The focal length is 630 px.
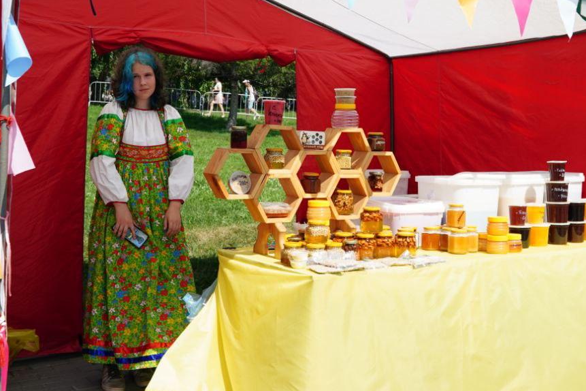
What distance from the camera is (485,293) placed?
266 cm

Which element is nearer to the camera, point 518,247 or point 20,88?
point 518,247

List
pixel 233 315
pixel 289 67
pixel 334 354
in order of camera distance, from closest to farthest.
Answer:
pixel 334 354 → pixel 233 315 → pixel 289 67

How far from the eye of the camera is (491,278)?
268cm

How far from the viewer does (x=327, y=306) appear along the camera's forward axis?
2.31 metres

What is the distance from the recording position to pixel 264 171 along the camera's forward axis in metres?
2.78

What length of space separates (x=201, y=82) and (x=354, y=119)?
13575 millimetres

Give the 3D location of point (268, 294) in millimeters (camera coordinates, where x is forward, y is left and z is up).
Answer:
(2475, 93, -382)

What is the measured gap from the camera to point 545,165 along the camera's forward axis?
13.3 feet

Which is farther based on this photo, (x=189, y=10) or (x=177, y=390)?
(x=189, y=10)

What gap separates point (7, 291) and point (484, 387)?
1.86 metres

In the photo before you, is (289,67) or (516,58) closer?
(516,58)

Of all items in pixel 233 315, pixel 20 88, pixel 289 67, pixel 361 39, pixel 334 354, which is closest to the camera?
pixel 334 354

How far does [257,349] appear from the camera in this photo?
2.48 meters

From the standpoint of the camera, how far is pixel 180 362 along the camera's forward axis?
2668 millimetres

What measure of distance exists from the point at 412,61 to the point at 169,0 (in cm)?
207

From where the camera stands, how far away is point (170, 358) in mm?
2667

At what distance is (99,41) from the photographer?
398 cm

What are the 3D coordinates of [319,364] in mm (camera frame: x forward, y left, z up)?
(2267, -96, -595)

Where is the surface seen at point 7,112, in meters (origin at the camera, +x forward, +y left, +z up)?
(1.81, 0.80, 0.24)

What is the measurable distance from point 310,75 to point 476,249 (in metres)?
2.39

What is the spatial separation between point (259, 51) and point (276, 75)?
1152cm

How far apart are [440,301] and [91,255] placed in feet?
6.02
